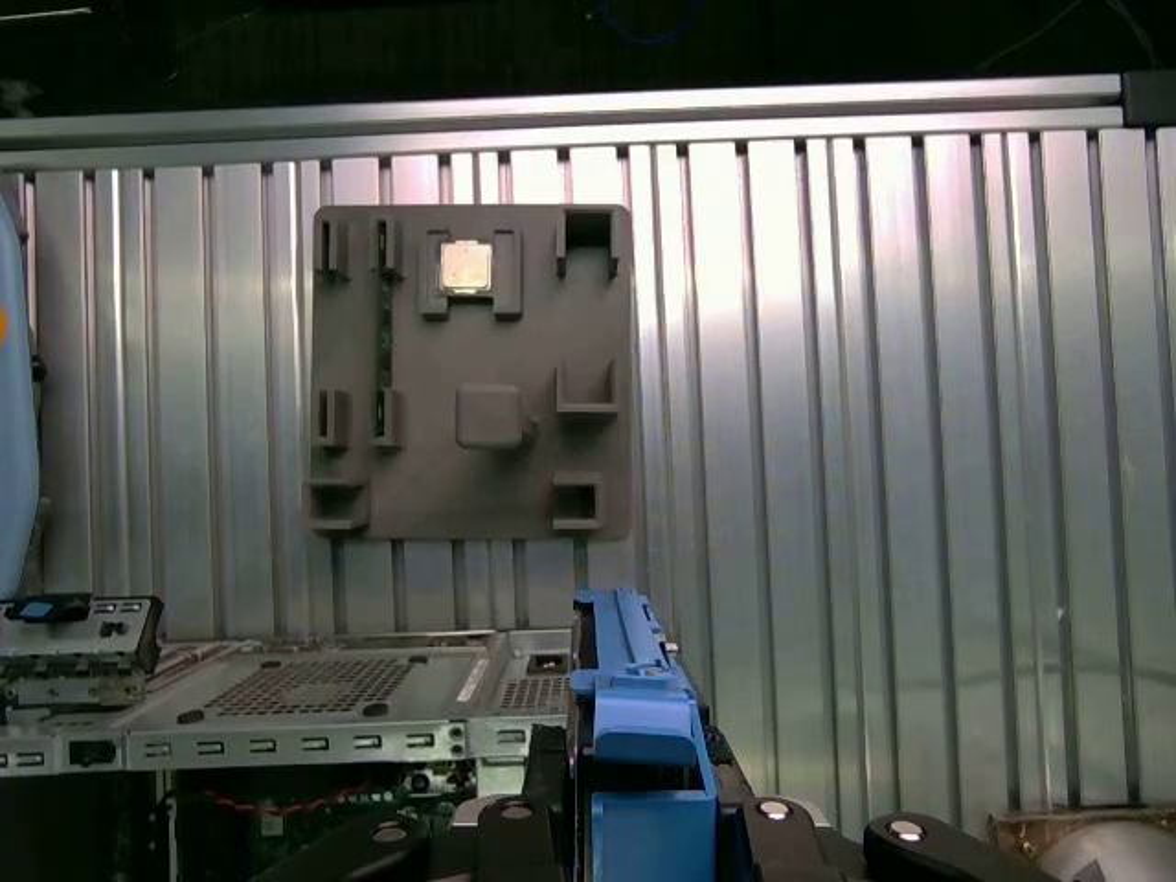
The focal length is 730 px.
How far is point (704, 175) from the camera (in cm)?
48.3
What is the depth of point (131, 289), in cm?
47.8
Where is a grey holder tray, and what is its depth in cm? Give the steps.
Pixel: (471, 372)
Edges: (469, 206), (469, 537)
Size in the image = 537 − 206 = 331 px
Actual size ≈ 21.3 cm
Depth = focal length × actual size ÷ size in the image = 730 × 21.3 ÷ 331 = 47.0 cm
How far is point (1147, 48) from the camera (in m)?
1.330
